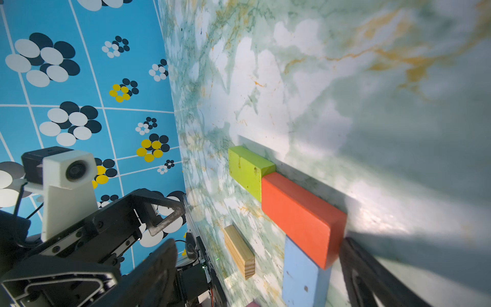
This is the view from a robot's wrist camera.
end effector approach offset of the wood block at (309, 220) - 0.5 centimetres.
fingertip-to-green block at (249, 166) displacement - Left 0.5 centimetres, up 1.3 centimetres, forward 5.8 centimetres.
in-plane offset from the gripper axis to the wood block at (309, 220) - Right 2.9 centimetres, up 1.4 centimetres.
the blue block at (305, 279) separation from fingertips - 4.0 centimetres.
